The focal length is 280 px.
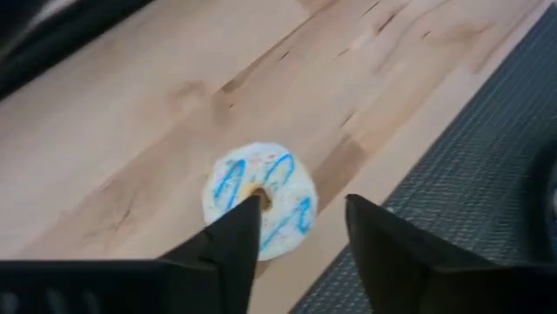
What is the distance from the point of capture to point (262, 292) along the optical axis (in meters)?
0.212

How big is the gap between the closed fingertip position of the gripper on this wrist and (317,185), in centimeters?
12.6

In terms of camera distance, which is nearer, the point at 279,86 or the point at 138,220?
the point at 138,220

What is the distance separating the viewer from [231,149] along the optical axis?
0.227m

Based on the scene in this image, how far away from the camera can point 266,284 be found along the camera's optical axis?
0.699ft

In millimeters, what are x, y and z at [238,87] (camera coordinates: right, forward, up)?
(-35, 237, 61)

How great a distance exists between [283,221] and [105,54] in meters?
0.192

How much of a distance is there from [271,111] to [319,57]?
0.069 m

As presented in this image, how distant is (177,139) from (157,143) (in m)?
0.015

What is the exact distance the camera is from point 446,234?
0.804ft

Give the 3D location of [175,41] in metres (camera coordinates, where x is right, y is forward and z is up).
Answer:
(-0.088, 0.235, 0.099)

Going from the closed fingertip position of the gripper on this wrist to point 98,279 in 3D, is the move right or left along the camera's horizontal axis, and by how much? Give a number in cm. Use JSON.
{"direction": "left", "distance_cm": 3.3}

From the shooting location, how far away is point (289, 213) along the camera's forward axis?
0.639 feet

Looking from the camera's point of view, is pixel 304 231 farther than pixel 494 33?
No

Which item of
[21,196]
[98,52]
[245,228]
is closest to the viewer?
[245,228]

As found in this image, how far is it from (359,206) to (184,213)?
0.157 m

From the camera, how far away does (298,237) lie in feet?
0.650

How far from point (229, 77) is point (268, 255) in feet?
0.481

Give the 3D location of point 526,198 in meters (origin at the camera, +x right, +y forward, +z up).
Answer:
(0.235, 0.265, -0.036)

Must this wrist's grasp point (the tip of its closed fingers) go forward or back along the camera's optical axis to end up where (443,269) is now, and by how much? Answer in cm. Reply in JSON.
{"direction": "back", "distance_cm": 5.5}

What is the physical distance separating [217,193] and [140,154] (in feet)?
0.240

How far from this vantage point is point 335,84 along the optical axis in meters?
0.253

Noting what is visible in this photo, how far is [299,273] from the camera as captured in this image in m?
0.219

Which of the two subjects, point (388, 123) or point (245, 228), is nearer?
point (245, 228)

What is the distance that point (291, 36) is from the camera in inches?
10.02

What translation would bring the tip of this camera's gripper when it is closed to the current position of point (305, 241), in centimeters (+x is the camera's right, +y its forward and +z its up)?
(1.0, 11.5, -4.5)

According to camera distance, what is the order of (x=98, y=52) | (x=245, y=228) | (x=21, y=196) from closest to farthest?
1. (x=245, y=228)
2. (x=21, y=196)
3. (x=98, y=52)
